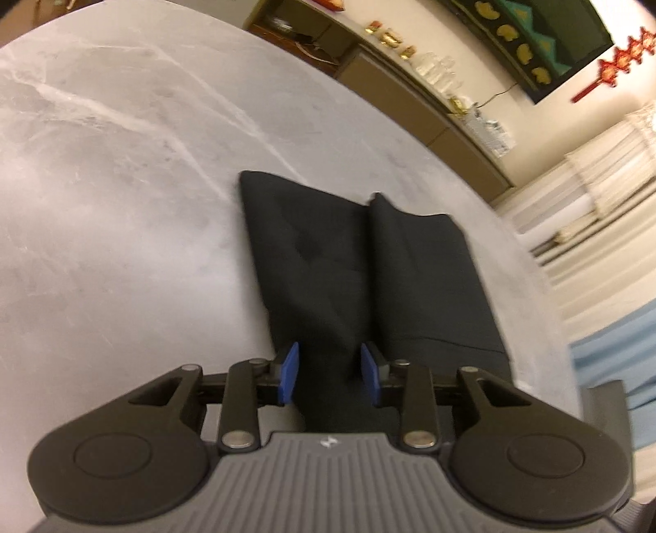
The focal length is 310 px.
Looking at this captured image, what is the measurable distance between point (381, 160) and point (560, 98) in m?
1.947

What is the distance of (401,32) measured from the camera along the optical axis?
1.258m

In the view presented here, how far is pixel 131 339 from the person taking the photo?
0.436ft

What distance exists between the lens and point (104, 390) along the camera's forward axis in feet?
0.369

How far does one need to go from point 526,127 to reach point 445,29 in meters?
0.843

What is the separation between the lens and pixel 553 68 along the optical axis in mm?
1105

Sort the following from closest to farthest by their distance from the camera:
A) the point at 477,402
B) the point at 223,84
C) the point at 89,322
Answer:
the point at 477,402 → the point at 89,322 → the point at 223,84

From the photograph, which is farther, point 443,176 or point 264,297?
point 443,176

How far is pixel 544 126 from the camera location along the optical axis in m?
1.516

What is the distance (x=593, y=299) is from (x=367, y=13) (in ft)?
6.855

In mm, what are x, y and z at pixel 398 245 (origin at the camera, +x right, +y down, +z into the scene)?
(53, -24, 238)

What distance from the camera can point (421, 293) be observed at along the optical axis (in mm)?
225

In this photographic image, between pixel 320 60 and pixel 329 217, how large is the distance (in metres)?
1.358

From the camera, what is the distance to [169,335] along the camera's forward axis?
0.147 meters

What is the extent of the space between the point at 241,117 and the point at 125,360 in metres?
0.239

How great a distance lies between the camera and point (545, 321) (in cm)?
58.0

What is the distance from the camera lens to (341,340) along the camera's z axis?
171 millimetres

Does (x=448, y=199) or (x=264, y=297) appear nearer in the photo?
(x=264, y=297)

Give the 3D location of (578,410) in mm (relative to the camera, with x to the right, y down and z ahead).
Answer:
(651, 352, 562)

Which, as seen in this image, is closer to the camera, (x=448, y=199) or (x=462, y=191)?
(x=448, y=199)

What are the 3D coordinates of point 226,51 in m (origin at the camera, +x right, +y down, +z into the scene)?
(-0.137, -0.294, 0.307)

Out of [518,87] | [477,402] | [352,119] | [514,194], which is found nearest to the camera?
[477,402]

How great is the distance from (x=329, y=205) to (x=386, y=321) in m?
0.102
